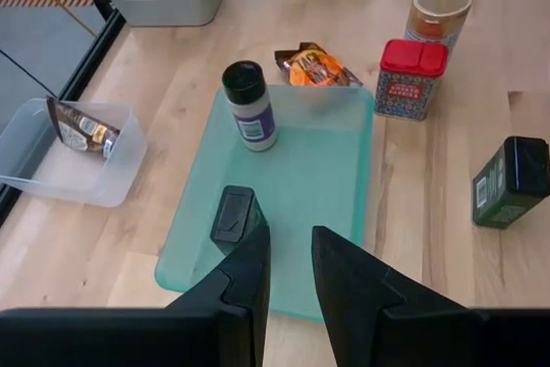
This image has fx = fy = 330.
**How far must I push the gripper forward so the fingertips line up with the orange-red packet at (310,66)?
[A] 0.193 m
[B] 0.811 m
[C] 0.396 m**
C

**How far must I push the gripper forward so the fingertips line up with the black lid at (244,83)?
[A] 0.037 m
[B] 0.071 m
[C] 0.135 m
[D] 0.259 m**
D

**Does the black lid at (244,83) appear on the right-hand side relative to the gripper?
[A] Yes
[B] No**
B

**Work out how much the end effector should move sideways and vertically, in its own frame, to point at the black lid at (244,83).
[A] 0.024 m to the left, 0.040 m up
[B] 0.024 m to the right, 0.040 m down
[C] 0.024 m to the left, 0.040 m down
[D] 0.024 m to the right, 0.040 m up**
A

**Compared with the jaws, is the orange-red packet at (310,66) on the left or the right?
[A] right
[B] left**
A

